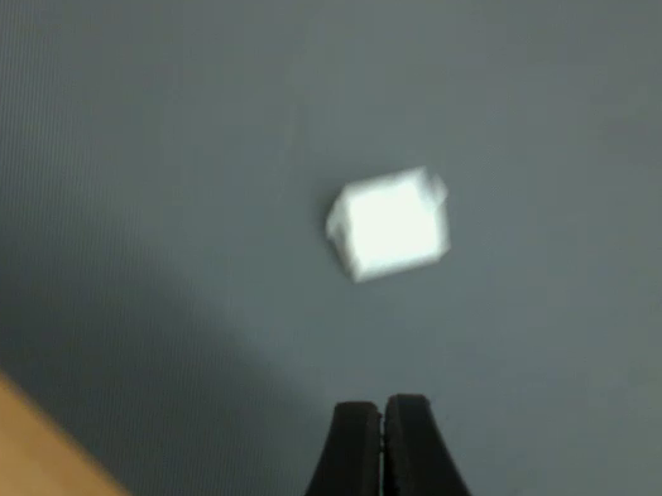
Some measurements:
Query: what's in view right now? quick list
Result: A small white blocky object on a dark grey surface, two black gripper fingers, and an orange-tan edge in the corner.
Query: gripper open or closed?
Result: It looks closed, or very nearly, with the two fingertips right next to each other.
Query: Depth estimate for the point located at (389,224), please.
Result: 20.9 centimetres.
Query: What's the camera depth reading for the point at (460,375)?
Result: 22.2 centimetres.
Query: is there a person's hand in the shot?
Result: No, no hand visible.
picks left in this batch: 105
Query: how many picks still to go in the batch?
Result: 105 picks
